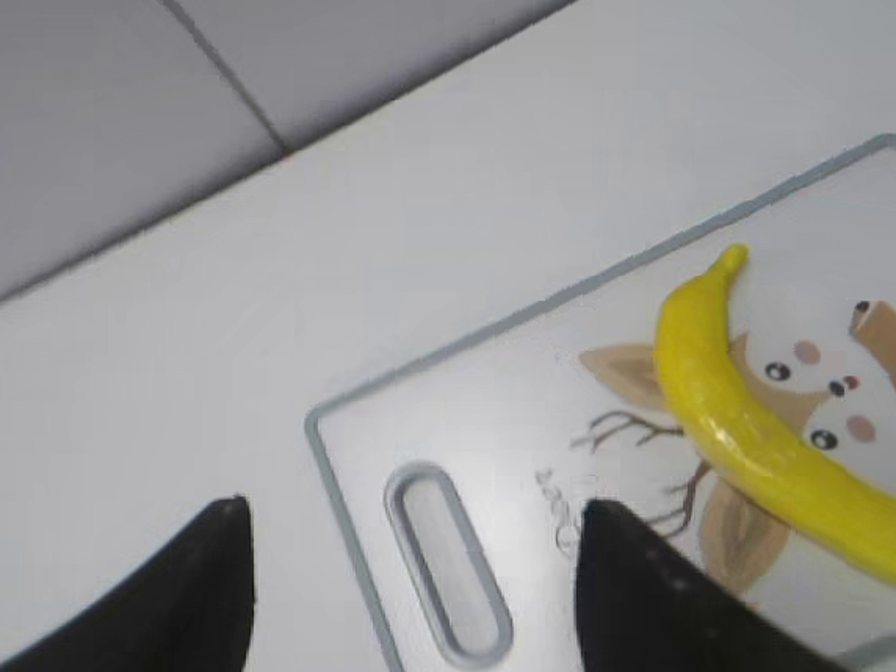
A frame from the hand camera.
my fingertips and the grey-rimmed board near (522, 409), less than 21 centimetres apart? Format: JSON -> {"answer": false}
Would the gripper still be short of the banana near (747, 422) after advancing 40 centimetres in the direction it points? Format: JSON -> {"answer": false}
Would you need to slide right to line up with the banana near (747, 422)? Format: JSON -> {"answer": true}
